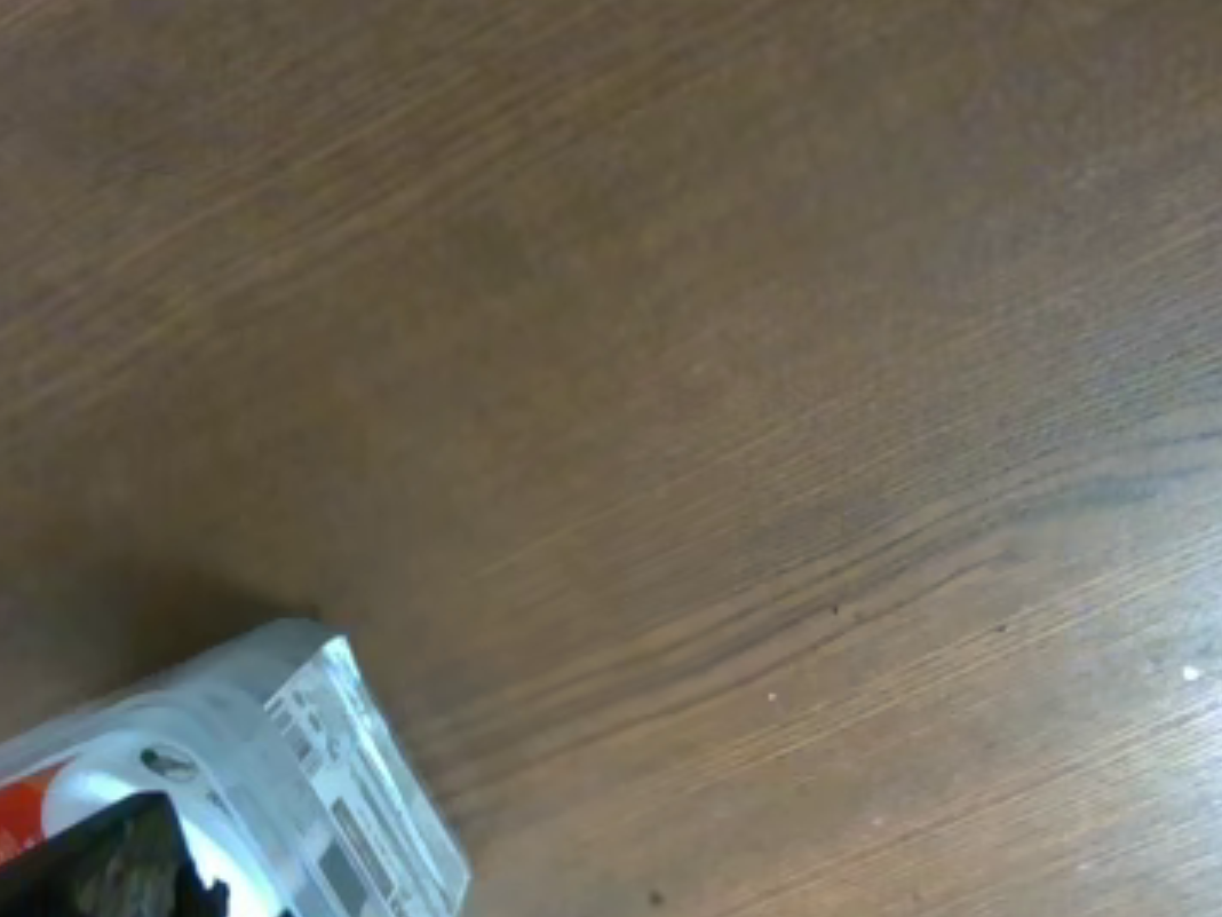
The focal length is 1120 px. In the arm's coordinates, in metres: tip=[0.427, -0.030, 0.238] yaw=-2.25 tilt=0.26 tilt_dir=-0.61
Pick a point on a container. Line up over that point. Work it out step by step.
Container: pixel (248, 733)
Going straight down, the gripper lands at: (744, 425)
Offset right in the picture ≈ -0.122 m
Offset up in the picture ≈ -0.066 m
Picture right, in the arm's axes = (cos(yaw), sin(yaw)) = (cos(-2.25), sin(-2.25)) = (-0.628, -0.778)
Picture up, in the arm's axes = (-sin(yaw), cos(yaw)) = (0.778, -0.628)
Move = offset right · picture right + offset up · picture up = -0.122 · (-0.628, -0.778) + (-0.066) · (0.778, -0.628) = (0.025, 0.136) m
New position = tip + move = (0.427, -0.030) + (0.025, 0.136) = (0.452, 0.106) m
Distance to move = √(0.025² + 0.136²) = 0.138 m
Lined up before moving (within 0.02 m)? 0.138 ≥ 0.02, so no
